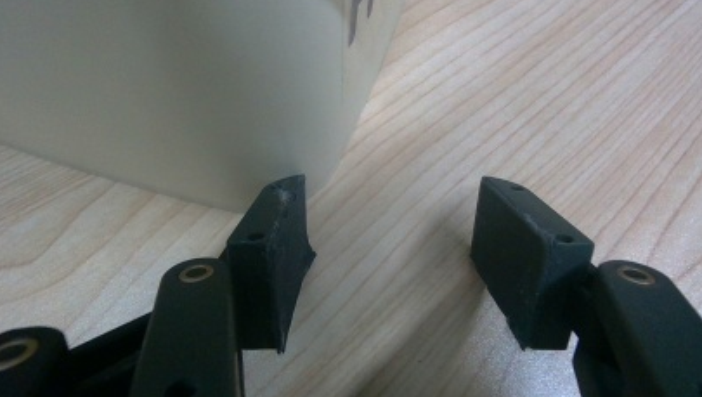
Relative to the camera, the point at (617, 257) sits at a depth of 4.2 in.
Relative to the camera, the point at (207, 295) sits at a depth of 2.4 in.
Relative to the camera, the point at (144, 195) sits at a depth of 4.7 in.
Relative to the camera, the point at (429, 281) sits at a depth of 4.1 in.
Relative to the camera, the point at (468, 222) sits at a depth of 4.4 in.
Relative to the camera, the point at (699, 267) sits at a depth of 4.1 in.
